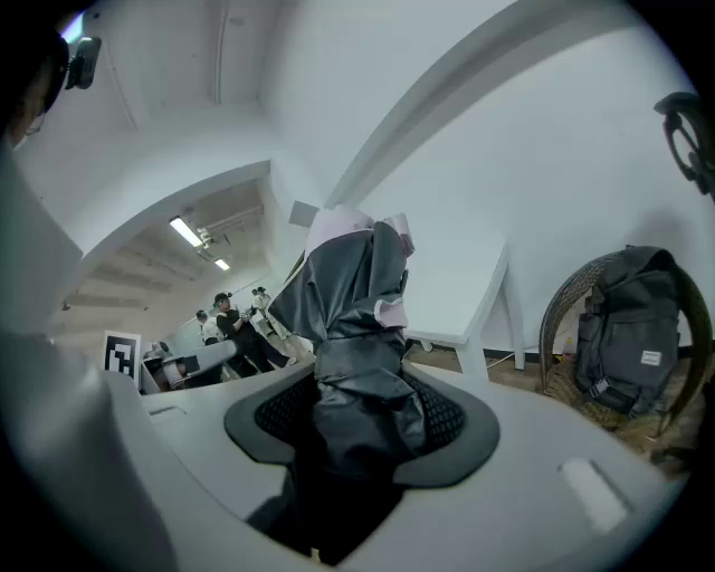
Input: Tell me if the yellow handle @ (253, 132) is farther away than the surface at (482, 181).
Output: Not visible.
Input: From where the camera sits, does the surface at (444, 387) lie nearer than the table @ (469, 289)?
Output: Yes.
